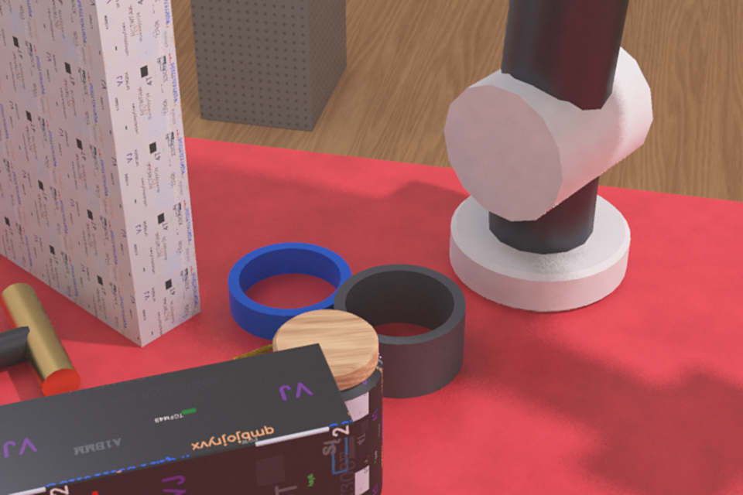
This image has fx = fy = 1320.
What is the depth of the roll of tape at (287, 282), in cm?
100.9
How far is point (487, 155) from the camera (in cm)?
94.1
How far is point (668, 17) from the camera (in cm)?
352.4
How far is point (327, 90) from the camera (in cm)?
312.0
